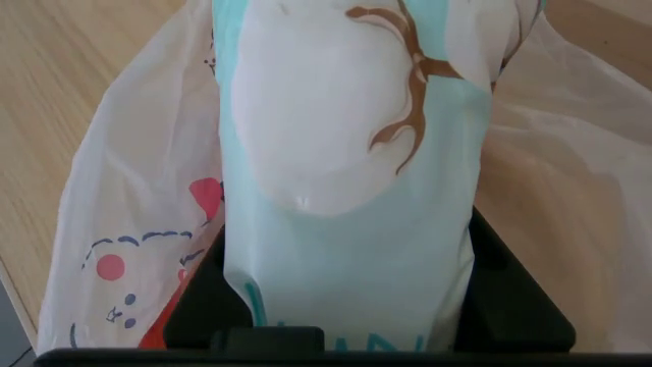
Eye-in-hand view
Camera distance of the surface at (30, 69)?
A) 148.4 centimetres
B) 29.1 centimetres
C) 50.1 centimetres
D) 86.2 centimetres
B)
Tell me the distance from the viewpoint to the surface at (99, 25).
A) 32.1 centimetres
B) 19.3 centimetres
A)
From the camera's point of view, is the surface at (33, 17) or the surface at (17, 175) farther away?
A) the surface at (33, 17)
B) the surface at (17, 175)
A)
